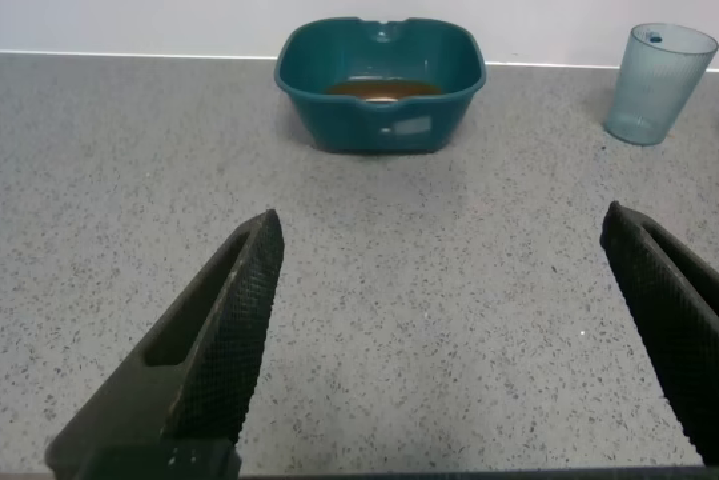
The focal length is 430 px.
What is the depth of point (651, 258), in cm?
9.8
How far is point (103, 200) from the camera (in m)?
0.401
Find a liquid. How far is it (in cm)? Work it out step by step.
Pixel: (376, 91)
Edges: (326, 91), (441, 91)
Span in the image = 441 - 326 = 115 px
Real span ≈ 14.4 cm
Distance from the camera = focal length * real span / span in the image = 430 * 14.4 / 115 = 53.8 cm
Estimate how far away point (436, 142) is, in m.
0.451
